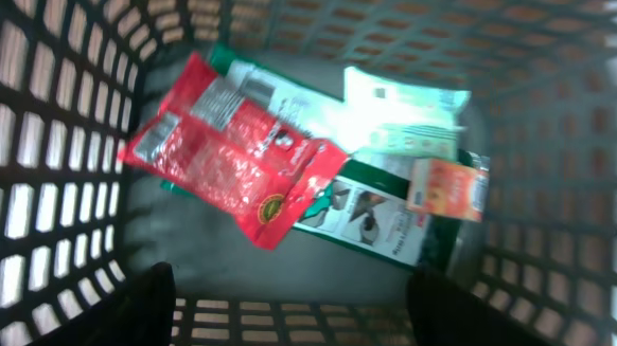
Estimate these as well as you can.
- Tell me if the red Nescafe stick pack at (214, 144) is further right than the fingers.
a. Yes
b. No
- b
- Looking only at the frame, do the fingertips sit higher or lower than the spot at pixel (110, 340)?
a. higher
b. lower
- a
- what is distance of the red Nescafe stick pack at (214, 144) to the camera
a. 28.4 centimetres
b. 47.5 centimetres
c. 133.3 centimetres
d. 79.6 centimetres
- a
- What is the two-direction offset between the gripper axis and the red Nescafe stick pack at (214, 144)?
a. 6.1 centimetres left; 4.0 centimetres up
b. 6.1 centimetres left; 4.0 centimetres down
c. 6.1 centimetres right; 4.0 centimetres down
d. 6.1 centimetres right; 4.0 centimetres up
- b
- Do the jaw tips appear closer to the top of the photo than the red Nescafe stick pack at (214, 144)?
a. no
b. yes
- a
